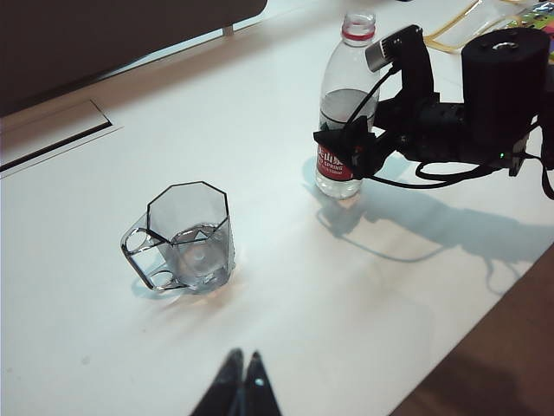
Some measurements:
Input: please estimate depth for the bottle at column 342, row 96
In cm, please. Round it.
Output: 41 cm
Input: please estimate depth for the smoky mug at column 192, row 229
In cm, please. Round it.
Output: 45 cm
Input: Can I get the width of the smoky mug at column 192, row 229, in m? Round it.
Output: 0.10 m
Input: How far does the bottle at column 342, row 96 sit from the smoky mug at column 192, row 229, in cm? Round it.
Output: 22 cm
